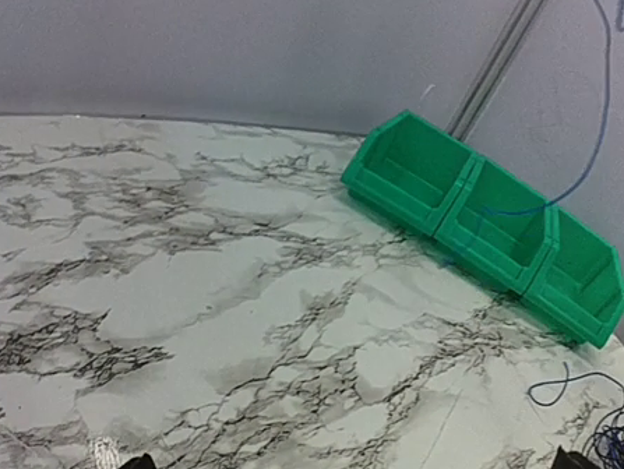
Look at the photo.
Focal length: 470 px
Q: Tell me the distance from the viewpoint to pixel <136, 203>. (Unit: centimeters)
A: 41.0 cm
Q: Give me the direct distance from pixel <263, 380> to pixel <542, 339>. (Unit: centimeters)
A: 32.9 cm
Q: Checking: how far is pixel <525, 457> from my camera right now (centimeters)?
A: 33.7 cm
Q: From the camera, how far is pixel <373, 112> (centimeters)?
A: 72.3 cm
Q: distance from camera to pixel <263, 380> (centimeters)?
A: 32.0 cm
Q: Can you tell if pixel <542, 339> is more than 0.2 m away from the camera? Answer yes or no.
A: Yes
